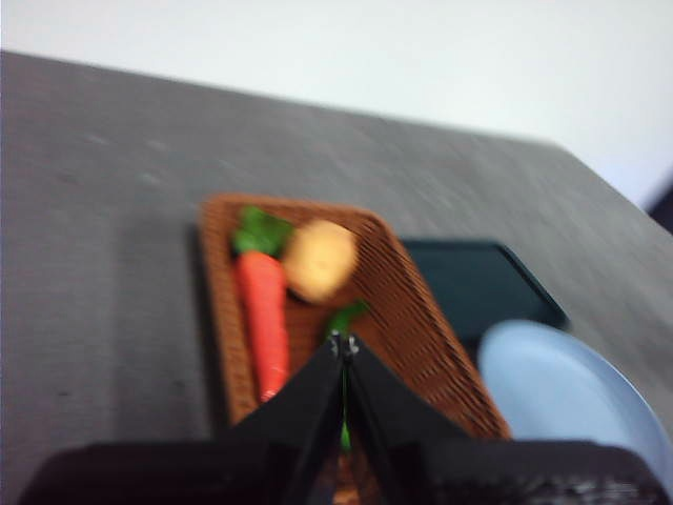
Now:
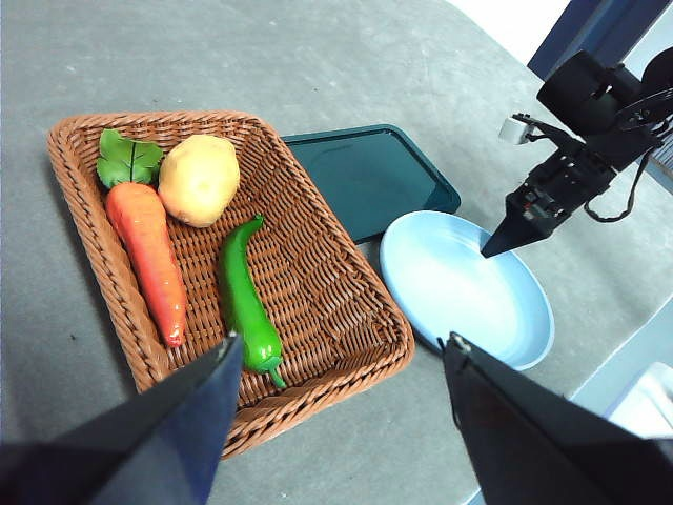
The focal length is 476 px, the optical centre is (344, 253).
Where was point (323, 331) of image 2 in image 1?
hidden
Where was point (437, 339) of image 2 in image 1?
hidden
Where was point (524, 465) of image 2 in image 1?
on the gripper
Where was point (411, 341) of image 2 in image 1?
hidden
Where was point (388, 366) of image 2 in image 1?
hidden
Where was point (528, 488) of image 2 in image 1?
on the gripper
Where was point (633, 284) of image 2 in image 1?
out of view
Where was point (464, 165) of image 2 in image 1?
[576, 292]
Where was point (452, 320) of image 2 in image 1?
hidden
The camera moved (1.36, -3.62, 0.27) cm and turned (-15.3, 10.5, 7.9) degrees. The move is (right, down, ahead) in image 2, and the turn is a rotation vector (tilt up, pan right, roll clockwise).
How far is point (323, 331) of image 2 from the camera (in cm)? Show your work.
In image 1: hidden, so can't triangulate
Estimated depth ≈ 40.2 cm
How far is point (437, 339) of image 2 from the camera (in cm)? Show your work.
In image 1: hidden, so can't triangulate
Estimated depth ≈ 44.0 cm
